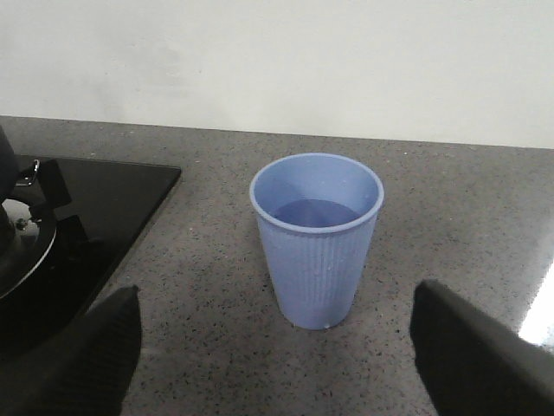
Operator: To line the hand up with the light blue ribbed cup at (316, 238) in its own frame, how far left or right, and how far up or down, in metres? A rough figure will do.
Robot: Right by 0.02 metres, down by 0.03 metres
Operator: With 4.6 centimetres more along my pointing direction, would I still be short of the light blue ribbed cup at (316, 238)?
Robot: Yes
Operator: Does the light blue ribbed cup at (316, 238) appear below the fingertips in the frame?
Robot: No
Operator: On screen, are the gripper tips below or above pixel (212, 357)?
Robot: Above
